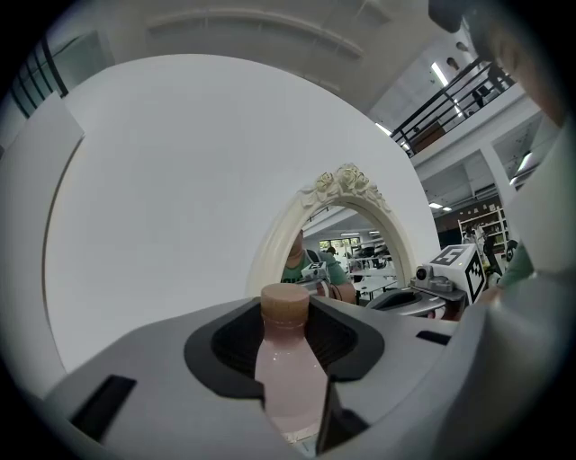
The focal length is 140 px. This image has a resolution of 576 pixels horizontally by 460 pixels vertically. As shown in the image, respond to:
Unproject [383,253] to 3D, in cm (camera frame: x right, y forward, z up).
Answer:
(234.4, 289.0, -57.6)

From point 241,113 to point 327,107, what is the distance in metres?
0.433

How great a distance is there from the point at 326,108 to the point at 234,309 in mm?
761

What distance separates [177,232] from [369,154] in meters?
0.661

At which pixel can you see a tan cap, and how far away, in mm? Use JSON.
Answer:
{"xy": [284, 305], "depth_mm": 88}

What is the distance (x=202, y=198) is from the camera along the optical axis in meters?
0.225

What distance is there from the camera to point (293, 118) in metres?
0.368

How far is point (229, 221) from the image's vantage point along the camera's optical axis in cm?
22.9

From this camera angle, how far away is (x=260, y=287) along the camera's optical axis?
0.201 meters

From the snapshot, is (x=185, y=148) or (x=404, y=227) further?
(x=404, y=227)

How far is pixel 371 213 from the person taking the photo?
363 millimetres

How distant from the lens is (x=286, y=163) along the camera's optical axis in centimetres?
29.5

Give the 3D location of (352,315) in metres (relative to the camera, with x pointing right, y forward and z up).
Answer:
(0.037, 0.067, -0.050)

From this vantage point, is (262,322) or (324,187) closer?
(262,322)

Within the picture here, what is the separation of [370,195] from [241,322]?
0.386 m

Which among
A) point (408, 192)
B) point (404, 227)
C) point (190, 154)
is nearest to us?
point (190, 154)

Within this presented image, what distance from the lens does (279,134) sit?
0.322m

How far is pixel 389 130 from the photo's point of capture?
154.72 inches
